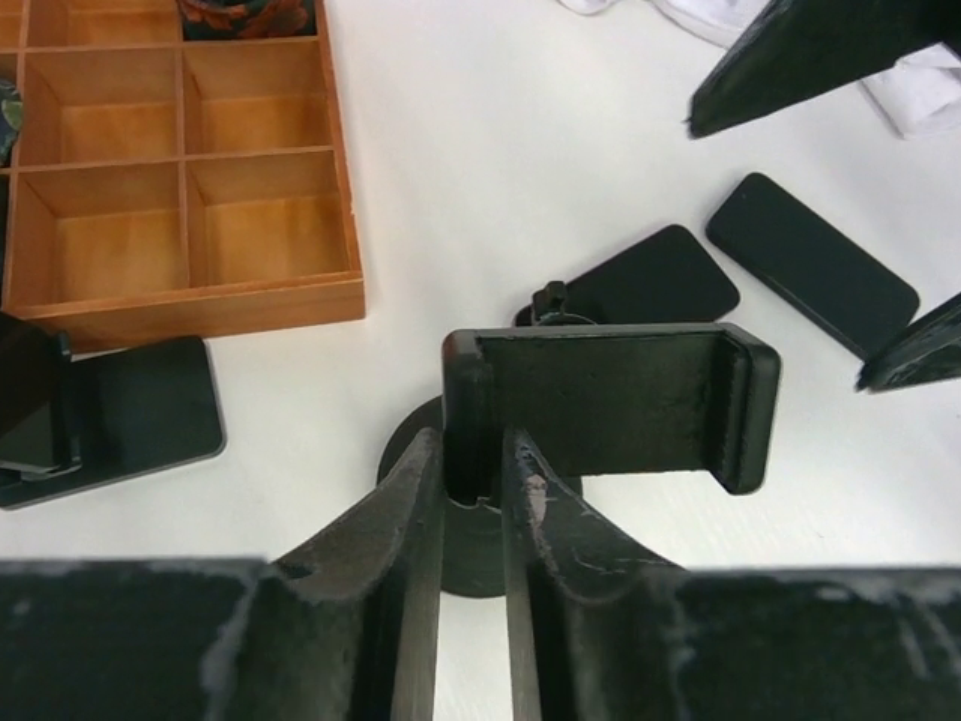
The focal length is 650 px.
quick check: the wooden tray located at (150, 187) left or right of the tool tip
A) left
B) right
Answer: A
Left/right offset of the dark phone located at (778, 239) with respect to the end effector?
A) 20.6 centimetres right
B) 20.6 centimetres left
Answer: A
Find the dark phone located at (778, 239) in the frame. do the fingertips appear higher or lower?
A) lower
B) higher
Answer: A
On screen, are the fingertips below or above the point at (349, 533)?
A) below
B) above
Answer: B
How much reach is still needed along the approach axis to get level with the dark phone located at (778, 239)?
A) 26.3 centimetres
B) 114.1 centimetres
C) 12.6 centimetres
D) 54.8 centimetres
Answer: A
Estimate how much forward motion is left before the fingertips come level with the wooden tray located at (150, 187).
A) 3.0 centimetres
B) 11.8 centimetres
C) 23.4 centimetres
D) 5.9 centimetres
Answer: C
